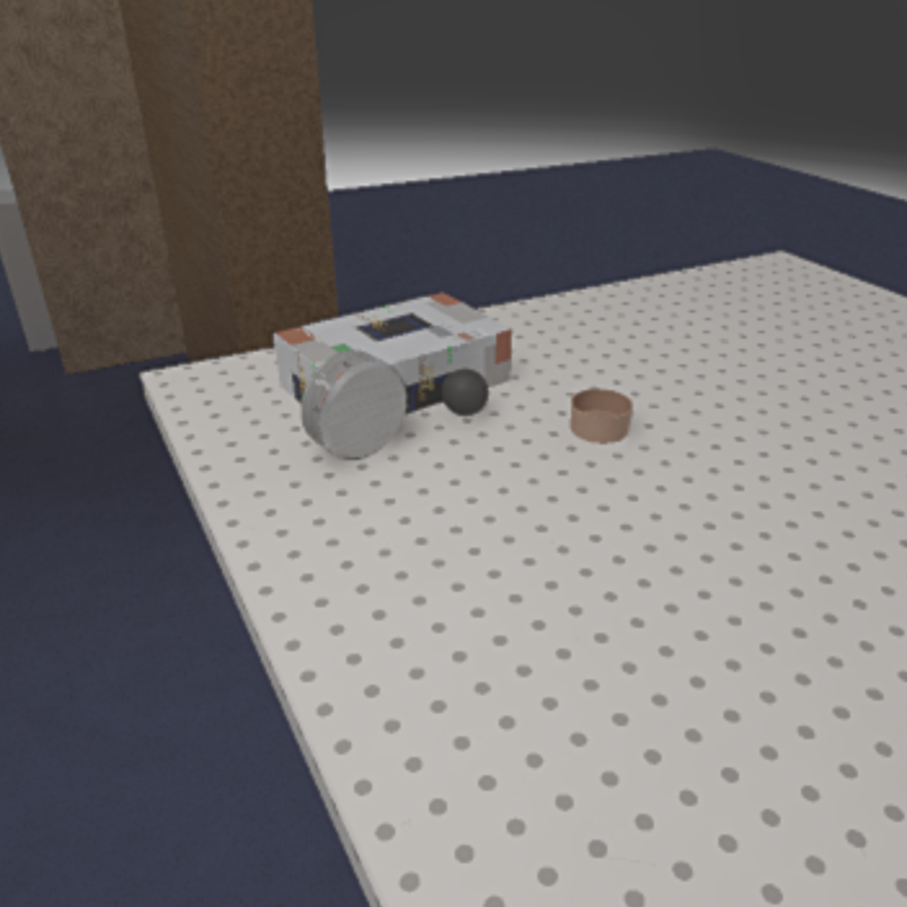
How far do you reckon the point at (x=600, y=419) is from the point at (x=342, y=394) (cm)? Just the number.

21.6

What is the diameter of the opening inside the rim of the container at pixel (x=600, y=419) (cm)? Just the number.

5.2

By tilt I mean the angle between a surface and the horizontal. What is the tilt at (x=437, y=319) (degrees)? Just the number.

0

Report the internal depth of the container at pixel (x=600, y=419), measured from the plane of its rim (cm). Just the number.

2.0

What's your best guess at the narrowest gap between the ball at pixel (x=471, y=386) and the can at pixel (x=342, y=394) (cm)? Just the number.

4.7

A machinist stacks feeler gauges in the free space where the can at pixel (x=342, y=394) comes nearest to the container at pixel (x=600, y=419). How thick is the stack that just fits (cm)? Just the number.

14.2

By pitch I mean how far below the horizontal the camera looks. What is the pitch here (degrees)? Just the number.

32

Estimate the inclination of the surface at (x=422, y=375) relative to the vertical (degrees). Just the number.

0

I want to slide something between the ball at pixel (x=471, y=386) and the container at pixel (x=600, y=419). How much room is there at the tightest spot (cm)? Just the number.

7.3

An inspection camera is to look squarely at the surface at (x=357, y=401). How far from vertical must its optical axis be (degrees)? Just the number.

90

